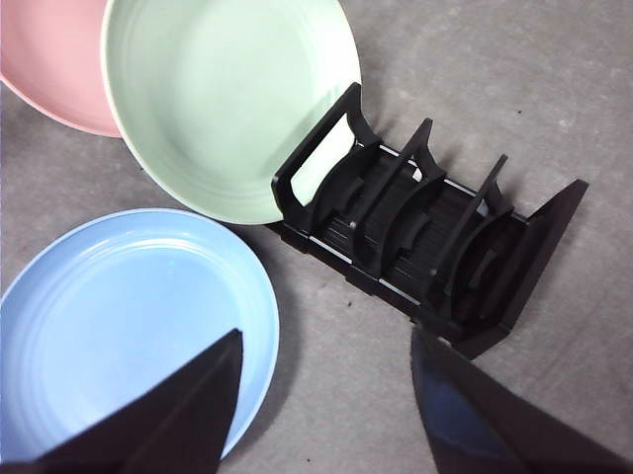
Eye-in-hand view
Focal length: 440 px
Operator: how far apart the surface at (251, 306) and the surface at (333, 198)
Give it in cm. A rough figure will do.
Robot: The distance is about 11 cm.
Operator: Depth ordering question: the surface at (333, 198) in front of the surface at (606, 89) relative to the camera?
Robot: yes
Operator: camera to the surface at (39, 171) distance pls
Give it in cm. A rough figure will do.
Robot: 39 cm from the camera.
Operator: Let me know the depth of the surface at (609, 363). Give it in cm. A rough figure will do.
Robot: Roughly 31 cm.
Operator: So how far away from us is the surface at (288, 400) in this picture (cm)? A rough figure will do.
Robot: 31 cm.
Operator: Find the distance between the surface at (299, 209) and the camera. Give it in cm. A rough figure will do.
Robot: Looks like 33 cm.
Operator: Between the surface at (39, 171) and the surface at (606, 89), what's the distance (cm)? A rough figure will do.
Robot: approx 52 cm
Operator: Let me check the distance from the surface at (288, 400) to the surface at (609, 363). Give it in cm. A rough figure will do.
Robot: It's about 23 cm.
